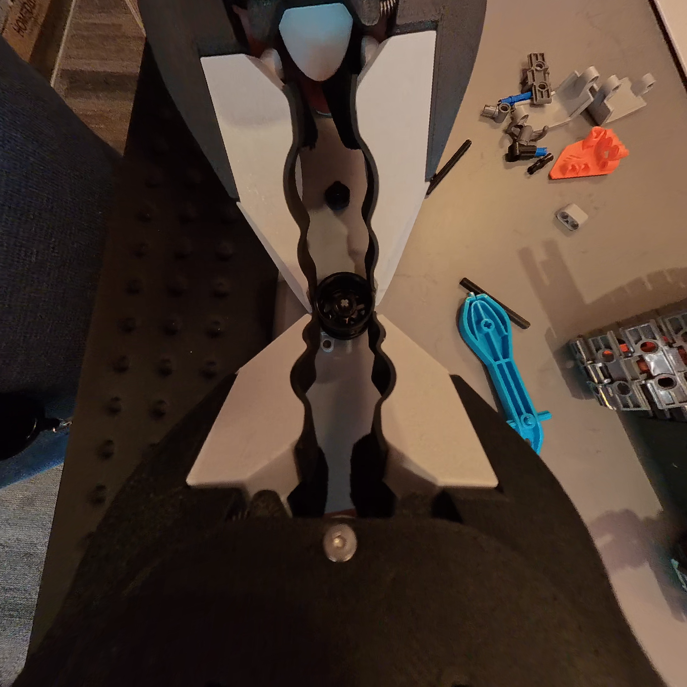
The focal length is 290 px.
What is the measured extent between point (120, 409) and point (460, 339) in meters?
0.190

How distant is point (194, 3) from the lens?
3.09 inches

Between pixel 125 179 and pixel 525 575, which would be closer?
pixel 525 575

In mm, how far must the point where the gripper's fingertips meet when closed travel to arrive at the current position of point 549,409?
129

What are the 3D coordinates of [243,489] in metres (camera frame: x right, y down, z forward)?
(-0.022, 0.032, 0.062)

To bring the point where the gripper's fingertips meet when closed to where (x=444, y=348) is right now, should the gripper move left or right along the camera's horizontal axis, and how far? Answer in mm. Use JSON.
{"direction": "right", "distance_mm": 60}

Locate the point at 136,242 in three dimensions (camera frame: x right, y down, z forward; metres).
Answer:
(-0.116, -0.057, 0.162)

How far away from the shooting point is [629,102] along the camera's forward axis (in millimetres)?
191

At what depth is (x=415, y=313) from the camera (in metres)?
0.175

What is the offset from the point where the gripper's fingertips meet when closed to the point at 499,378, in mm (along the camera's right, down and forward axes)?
(84, 34, 4)

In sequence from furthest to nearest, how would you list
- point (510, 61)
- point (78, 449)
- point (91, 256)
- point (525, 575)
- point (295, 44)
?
point (510, 61) > point (91, 256) > point (78, 449) > point (295, 44) > point (525, 575)

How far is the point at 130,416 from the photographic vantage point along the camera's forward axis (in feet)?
0.483

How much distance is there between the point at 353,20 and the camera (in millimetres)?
94

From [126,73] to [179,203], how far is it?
213.8 centimetres

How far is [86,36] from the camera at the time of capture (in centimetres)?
153.4

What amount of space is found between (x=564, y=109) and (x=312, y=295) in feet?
0.705

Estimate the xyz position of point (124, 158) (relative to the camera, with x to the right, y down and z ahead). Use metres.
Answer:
(-0.130, -0.110, 0.171)

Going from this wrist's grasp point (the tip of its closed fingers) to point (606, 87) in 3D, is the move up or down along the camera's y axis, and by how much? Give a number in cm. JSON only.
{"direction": "up", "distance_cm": 14.0}

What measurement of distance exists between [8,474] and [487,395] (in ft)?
1.022

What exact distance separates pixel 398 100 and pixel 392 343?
0.262 ft

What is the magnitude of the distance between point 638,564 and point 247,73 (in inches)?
10.92

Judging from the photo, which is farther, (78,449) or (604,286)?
(604,286)

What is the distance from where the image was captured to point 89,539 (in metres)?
0.138

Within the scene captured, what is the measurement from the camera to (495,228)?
7.20 inches

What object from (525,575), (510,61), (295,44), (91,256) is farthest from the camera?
(510,61)

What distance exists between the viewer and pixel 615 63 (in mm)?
200

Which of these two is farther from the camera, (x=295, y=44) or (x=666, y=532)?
(x=666, y=532)
